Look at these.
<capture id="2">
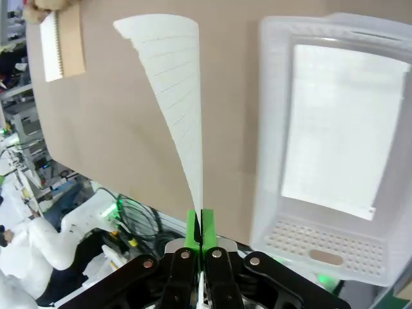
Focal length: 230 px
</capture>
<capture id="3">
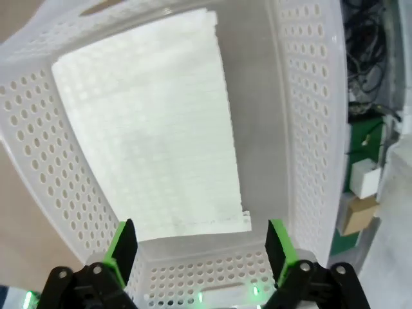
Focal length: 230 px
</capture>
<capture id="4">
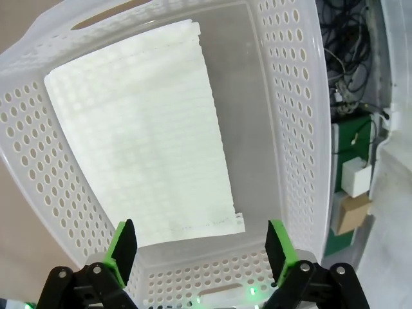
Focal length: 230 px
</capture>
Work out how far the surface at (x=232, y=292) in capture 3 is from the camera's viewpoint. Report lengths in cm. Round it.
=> 22
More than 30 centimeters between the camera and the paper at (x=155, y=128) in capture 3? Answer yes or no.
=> No.
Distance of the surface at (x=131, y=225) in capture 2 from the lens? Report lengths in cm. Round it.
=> 95
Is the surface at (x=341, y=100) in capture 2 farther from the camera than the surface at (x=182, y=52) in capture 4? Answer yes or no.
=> Yes.
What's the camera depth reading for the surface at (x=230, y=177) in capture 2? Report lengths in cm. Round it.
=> 37
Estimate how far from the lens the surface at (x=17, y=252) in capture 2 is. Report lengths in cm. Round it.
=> 69
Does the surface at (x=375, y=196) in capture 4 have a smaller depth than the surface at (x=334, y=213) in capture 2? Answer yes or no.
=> No.
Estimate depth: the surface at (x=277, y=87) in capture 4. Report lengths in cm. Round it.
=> 18
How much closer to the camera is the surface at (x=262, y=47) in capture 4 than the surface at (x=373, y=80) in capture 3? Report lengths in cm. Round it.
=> 80
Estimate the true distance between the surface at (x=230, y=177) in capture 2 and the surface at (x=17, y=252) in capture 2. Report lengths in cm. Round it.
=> 96
